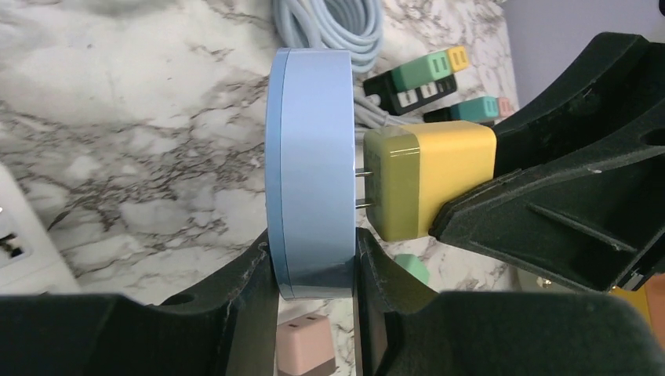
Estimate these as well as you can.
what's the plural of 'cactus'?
it's 'cacti', though 'cactuses' is fine too.

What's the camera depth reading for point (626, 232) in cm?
The depth is 13.2 centimeters.

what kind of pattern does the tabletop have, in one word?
marbled

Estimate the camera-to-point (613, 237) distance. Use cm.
13.1 centimeters.

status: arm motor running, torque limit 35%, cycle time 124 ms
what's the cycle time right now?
the cycle time is 124 ms.

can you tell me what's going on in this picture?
two black grippers are working over a tabletop, one holding a pale blue piece and the other a yellow and olive plug whose metal prongs are right up against it. a coiled cable and some small colourful blocky pieces are lying around behind and below them.

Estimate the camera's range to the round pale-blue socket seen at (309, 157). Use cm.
Maybe 10.3 centimeters.

